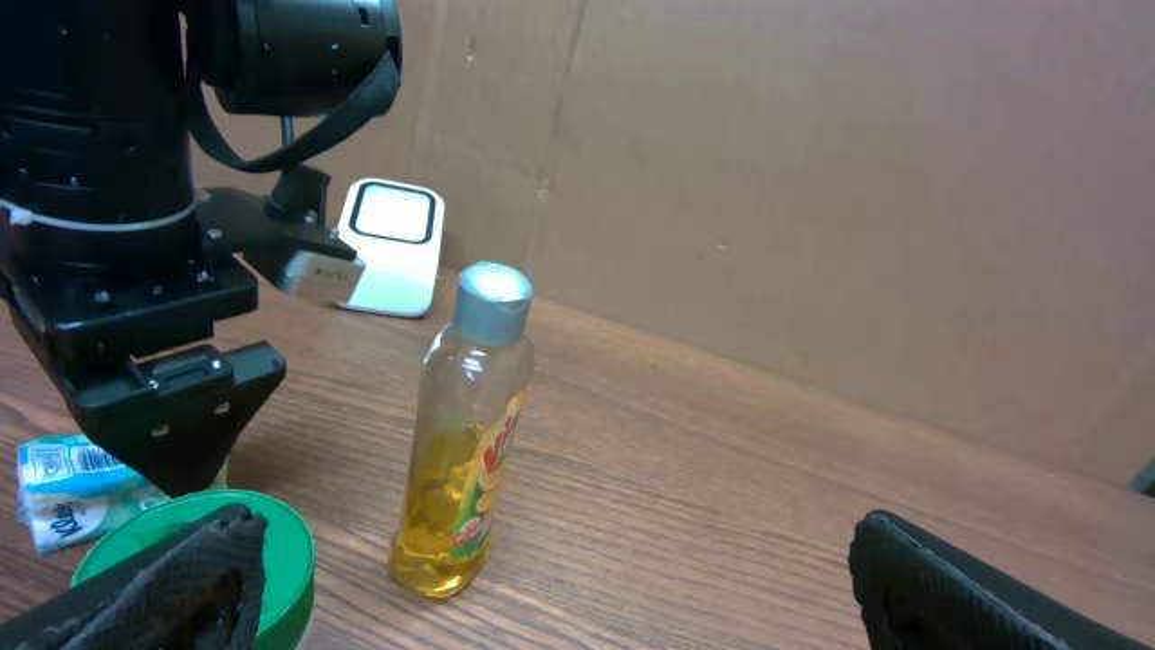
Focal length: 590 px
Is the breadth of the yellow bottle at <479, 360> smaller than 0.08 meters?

yes

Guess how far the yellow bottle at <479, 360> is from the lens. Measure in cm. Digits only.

24.1

